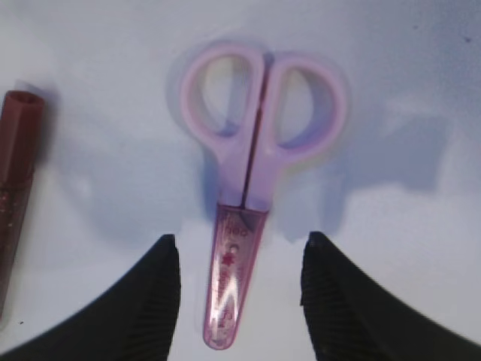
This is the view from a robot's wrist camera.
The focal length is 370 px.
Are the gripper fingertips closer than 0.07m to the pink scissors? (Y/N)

Y

